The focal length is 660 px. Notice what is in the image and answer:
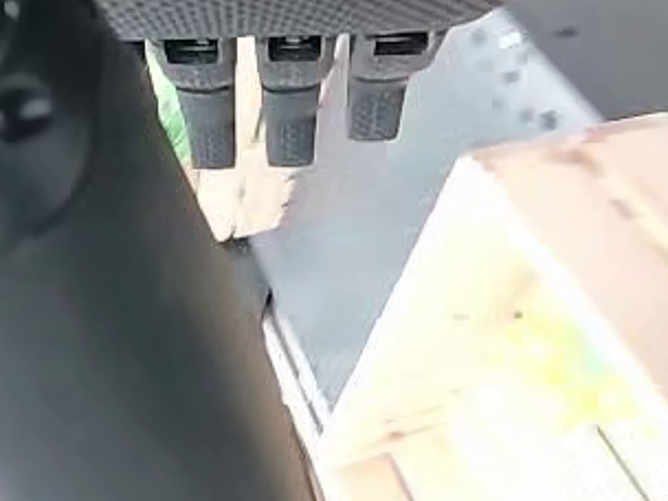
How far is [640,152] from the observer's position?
37.9 centimetres

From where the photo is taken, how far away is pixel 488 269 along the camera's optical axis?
43.6cm

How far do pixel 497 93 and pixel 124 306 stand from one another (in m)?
0.530

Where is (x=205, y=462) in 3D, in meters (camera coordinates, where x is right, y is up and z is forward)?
(-0.013, -0.021, 0.065)

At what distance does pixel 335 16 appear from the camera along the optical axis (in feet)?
0.276

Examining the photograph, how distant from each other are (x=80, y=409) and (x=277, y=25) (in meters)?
0.056

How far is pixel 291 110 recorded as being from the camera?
19.1cm

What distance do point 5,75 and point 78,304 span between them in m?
0.019

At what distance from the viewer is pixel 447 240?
391 millimetres

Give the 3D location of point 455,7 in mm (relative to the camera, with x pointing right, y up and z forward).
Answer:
(14, 28, 81)

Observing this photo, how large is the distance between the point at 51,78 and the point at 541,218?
12.65 inches

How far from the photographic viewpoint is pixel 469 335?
508 millimetres

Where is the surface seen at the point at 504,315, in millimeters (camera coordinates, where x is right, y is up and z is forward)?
(116, -45, 500)

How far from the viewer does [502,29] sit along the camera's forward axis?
0.527 meters

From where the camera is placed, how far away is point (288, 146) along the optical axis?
20.6 cm

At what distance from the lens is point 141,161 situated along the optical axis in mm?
56
